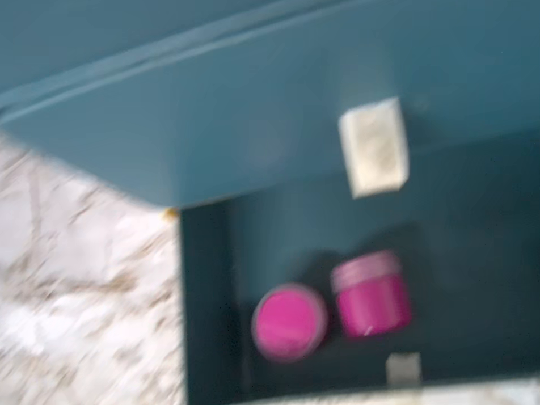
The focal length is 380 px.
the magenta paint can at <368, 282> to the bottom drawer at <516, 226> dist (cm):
9
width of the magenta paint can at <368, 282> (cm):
3
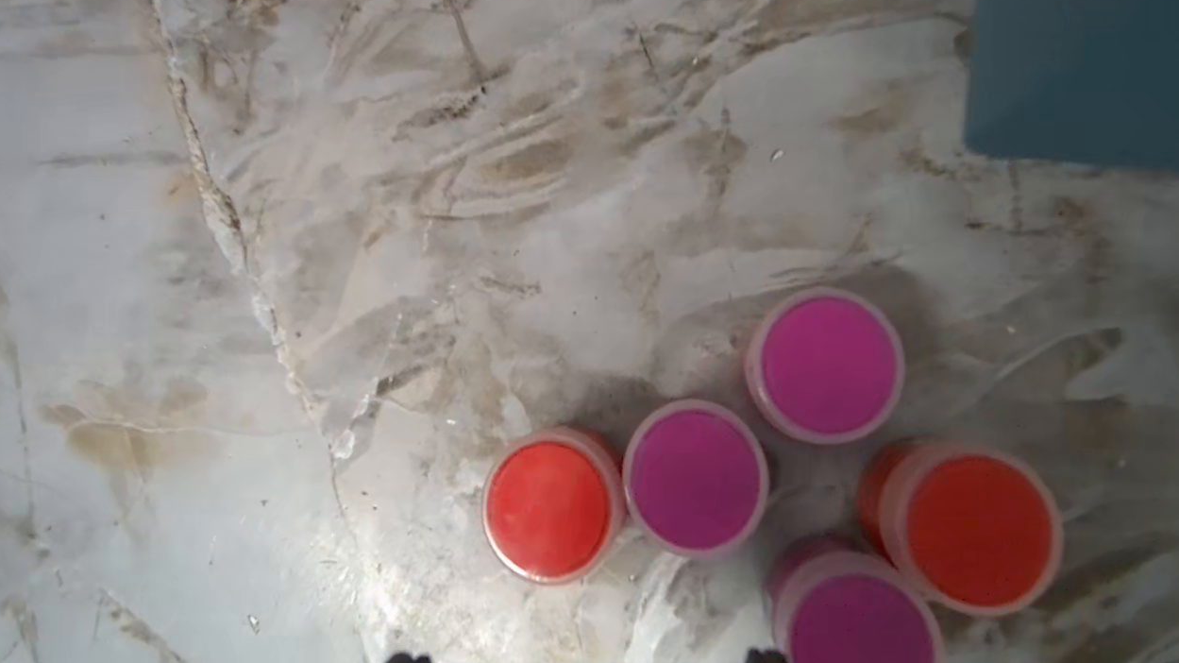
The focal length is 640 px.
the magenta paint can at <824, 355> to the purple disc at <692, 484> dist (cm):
4
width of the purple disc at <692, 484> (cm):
3
